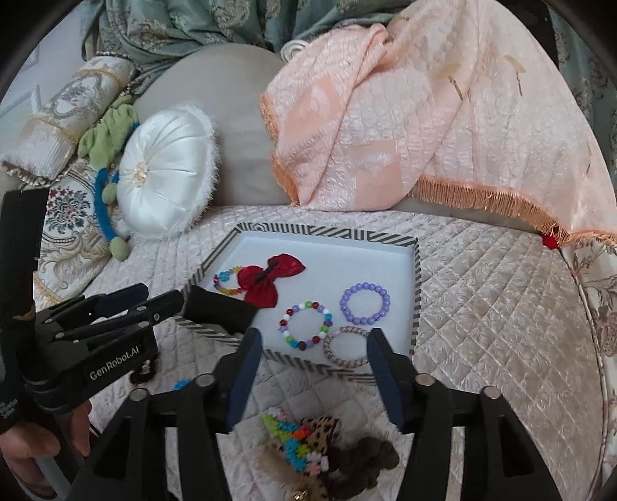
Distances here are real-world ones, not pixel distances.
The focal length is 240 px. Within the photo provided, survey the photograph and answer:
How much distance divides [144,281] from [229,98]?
485 millimetres

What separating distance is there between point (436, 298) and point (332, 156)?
343 mm

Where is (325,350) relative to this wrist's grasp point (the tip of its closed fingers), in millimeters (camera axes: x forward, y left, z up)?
(135, -16, -53)

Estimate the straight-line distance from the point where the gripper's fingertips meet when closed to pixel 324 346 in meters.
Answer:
0.148

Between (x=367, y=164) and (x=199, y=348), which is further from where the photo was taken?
(x=367, y=164)

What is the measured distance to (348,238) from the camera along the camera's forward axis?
1.270ft

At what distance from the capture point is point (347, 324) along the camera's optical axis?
29.0 cm

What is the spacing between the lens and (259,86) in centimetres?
42.6

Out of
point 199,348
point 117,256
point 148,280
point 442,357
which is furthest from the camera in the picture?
point 117,256

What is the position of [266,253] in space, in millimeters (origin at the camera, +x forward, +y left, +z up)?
(417, 78, 37)

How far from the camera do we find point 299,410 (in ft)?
0.725

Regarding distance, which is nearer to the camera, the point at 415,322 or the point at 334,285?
the point at 415,322

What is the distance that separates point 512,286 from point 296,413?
36.9cm

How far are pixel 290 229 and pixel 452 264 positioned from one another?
284mm

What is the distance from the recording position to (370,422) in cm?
20.0

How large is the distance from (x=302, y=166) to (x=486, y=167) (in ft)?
1.256

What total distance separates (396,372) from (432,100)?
0.470 m

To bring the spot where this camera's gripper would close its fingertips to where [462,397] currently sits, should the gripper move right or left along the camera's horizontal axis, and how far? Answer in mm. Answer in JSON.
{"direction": "right", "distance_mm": 52}

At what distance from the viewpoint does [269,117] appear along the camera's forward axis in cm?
45.1

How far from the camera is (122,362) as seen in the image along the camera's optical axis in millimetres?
84

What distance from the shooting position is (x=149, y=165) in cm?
46.0

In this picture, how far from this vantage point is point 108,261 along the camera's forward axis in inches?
20.99

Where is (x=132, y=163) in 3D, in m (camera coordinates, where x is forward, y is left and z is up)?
(0.474, 0.497, 0.310)

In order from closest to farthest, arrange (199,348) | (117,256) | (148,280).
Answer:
1. (199,348)
2. (148,280)
3. (117,256)

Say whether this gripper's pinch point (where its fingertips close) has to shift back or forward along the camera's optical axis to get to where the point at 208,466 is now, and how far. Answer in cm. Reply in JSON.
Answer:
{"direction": "back", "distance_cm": 9.1}

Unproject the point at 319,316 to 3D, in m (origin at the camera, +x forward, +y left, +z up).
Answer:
(0.306, -0.011, -0.055)

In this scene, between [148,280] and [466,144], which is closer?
[466,144]
